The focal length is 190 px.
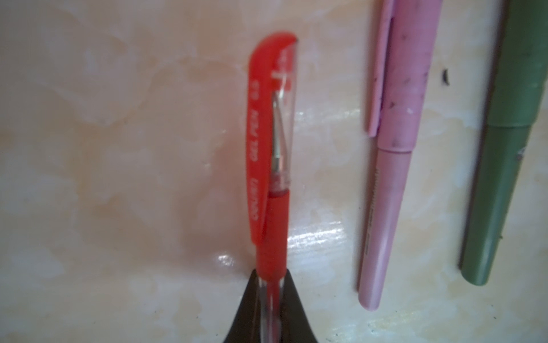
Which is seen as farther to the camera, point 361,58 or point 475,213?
point 475,213

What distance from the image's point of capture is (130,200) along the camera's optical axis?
3.23 inches

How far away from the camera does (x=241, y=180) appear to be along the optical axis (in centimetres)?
8.4

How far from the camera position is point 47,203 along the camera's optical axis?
0.079 metres

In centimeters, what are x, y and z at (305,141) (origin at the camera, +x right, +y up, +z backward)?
(1.5, 1.0, -8.2)

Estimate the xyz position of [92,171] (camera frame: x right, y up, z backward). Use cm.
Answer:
(-7.1, -0.1, -7.7)

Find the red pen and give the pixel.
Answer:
[271, 208]

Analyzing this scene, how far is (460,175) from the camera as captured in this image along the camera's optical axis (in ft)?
0.305

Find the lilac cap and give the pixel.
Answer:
(406,89)

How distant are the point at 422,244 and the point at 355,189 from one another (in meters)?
0.052

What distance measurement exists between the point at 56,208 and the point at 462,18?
0.178m

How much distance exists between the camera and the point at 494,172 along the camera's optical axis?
8.6 centimetres

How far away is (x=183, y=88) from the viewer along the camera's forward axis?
0.072m

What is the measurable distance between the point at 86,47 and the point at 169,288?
101 millimetres

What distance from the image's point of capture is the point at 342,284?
0.105m

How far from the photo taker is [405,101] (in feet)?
0.231

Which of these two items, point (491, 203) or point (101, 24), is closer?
point (101, 24)

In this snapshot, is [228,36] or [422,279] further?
[422,279]

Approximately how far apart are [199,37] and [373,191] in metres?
0.092
